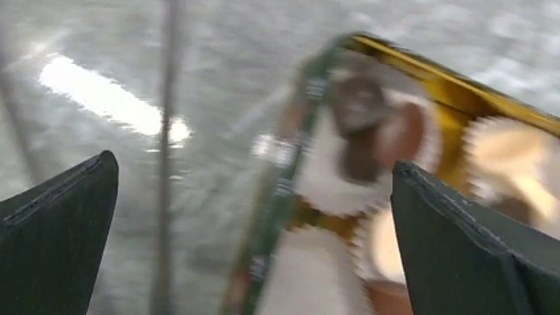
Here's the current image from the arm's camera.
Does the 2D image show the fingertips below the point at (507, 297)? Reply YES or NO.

NO.

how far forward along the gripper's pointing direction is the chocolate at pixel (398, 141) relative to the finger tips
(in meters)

0.07 m.

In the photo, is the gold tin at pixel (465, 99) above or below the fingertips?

Above.

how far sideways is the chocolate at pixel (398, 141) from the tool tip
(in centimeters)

Right 7 cm.

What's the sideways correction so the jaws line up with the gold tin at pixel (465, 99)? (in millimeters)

Right 107 mm.

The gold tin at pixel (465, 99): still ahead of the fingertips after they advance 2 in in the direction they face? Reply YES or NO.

YES.

